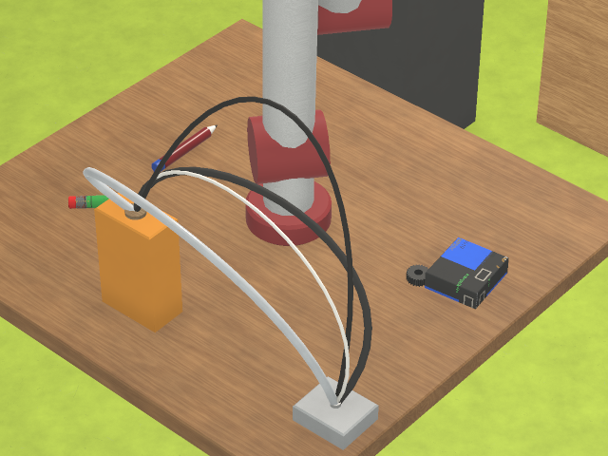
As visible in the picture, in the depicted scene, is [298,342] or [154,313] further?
[154,313]

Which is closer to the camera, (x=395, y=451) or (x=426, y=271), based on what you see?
(x=426, y=271)

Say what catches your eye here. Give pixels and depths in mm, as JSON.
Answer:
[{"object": "box", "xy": [466, 273], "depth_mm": 2407}, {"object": "marker", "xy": [186, 146], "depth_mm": 2633}]

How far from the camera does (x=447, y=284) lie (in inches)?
94.40

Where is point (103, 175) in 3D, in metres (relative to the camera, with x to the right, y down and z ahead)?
(-0.237, -0.062, 2.236)

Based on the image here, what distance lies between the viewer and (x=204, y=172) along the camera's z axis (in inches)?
89.23

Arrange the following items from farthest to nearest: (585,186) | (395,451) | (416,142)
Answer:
(585,186) → (395,451) → (416,142)

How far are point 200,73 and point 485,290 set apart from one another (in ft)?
2.056

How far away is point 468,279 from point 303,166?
0.835 ft

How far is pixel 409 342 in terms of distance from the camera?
2.348m

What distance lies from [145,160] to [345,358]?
0.571 m

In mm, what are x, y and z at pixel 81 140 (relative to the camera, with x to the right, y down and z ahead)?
(-313, -123, 2667)

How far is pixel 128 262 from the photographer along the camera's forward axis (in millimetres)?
2316

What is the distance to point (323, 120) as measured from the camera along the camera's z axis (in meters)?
2.426

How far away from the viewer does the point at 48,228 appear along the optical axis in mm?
2517

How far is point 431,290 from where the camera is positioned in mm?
2420

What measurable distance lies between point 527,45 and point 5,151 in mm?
1269

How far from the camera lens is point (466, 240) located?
2456mm
